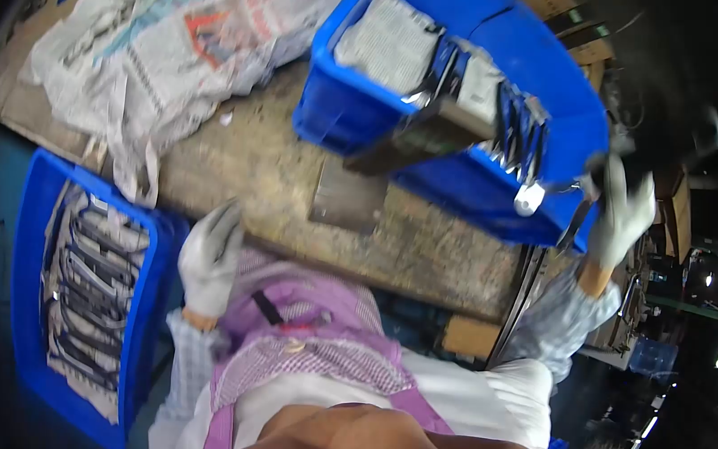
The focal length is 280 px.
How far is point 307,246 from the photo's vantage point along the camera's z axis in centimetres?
39.7

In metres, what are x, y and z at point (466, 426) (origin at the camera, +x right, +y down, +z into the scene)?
(0.090, 0.171, 0.177)

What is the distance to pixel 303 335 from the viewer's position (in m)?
0.311

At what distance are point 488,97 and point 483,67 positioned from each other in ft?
0.306

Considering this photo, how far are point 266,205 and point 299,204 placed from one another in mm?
48

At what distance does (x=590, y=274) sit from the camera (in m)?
0.221

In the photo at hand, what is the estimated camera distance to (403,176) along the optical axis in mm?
429

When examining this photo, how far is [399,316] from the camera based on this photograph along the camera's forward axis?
50.28 inches

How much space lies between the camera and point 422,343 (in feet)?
4.070

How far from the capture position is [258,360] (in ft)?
0.806

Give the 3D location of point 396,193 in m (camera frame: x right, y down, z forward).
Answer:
(0.059, -0.050, 0.441)

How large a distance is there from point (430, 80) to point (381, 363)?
39.1 centimetres

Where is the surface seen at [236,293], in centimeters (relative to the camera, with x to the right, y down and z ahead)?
(-24.2, 13.1, 49.4)

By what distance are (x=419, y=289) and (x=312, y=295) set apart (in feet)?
0.637

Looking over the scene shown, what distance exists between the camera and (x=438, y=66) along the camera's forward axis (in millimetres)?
379

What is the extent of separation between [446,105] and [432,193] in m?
0.295

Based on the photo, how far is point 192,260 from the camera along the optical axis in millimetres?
265

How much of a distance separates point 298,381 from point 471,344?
761mm
